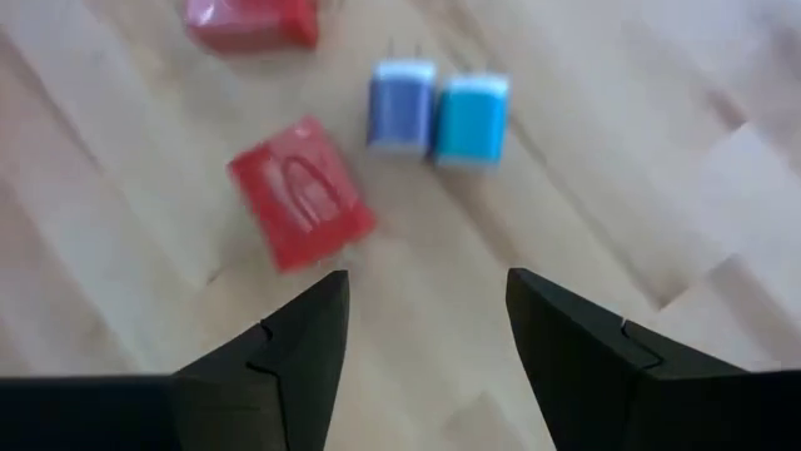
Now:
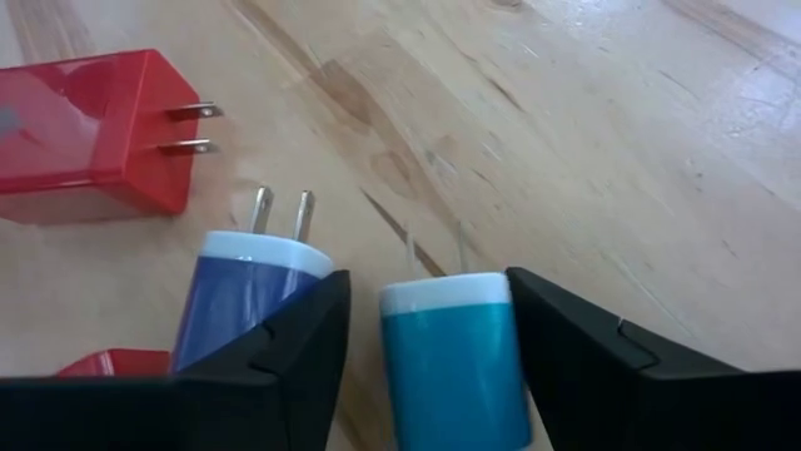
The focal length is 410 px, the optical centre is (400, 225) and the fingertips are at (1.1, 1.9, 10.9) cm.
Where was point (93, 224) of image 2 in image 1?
[257, 56]
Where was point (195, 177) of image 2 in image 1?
[322, 23]
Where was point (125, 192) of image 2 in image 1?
[293, 33]
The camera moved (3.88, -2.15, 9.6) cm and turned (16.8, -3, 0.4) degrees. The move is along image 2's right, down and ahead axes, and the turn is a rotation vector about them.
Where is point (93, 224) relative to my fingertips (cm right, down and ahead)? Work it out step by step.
Match in image 1: (257, 56)
Lens distortion: small
With the camera's turn undone = (257, 56) rotated by (-16.8, 3, -0.4) degrees = (289, 187)
Parallax in x = 289 - 93 = 196 px
Pixels from centre = 289 - 400 = -111 px
Depth = (focal length * move right - pixels from centre * move ahead) / parallax = (410 * 3.88 - (-111) * 9.6) / 196 = (1590.8 - (-1065.6)) / 196 = 2656.4 / 196 = 13.6 cm
Right of the camera ~ -10.4 cm
Down from the camera ~ 0.0 cm
Offset = (right, down, depth) - fingertips = (-10.4, 0.0, 13.6) - (1.1, 1.9, 10.9) = (-11.5, -1.9, 2.7) cm
Between the fingers? no
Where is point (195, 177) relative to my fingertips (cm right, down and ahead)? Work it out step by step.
Match in image 1: (322, 23)
Lens distortion: small
With the camera's turn undone = (322, 23) rotated by (-16.8, 3, -0.4) degrees = (349, 158)
Parallax in x = 349 - 195 = 154 px
Pixels from centre = 349 - 400 = -51 px
Depth = (focal length * move right - pixels from centre * move ahead) / parallax = (410 * 3.88 - (-51) * 9.6) / 154 = (1590.8 - (-489.6)) / 154 = 2080.4 / 154 = 13.5 cm
Right of the camera = (x - centre x) * depth / focal length = (195 - 400) * 13.5 / 410 = -6.8 cm
Down from the camera = (y - centre y) * depth / focal length = (177 - 225) * 13.5 / 410 = -1.6 cm
Offset = (right, down, depth) - fingertips = (-6.8, -1.6, 13.5) - (1.1, 1.9, 10.9) = (-7.9, -3.5, 2.6) cm
Between the fingers? no
